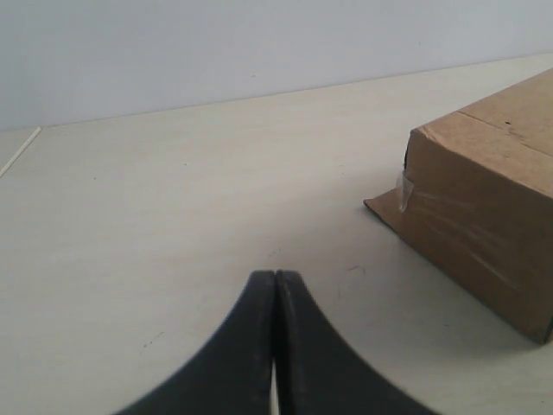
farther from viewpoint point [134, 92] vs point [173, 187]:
point [134, 92]
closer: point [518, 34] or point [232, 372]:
point [232, 372]
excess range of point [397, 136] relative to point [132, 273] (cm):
12.9
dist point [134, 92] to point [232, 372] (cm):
61.8
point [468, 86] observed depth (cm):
58.5
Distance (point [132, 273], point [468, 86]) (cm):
49.1
